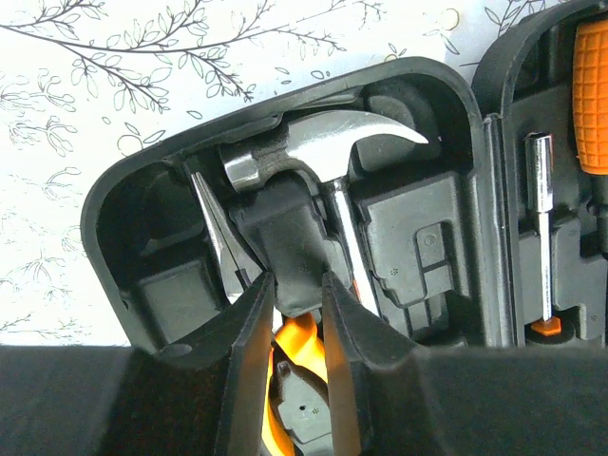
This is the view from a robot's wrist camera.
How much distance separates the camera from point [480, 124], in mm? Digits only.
132
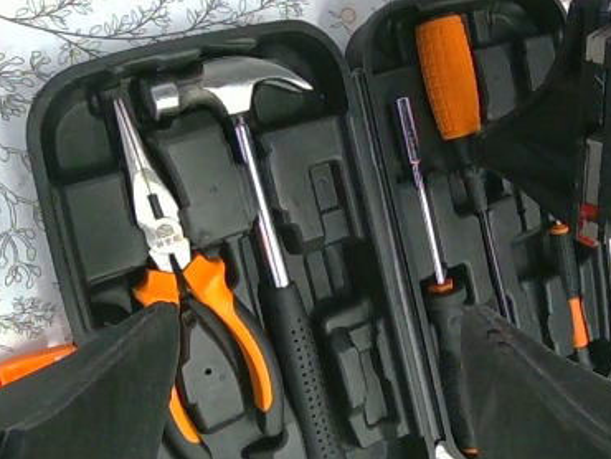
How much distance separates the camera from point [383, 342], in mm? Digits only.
325
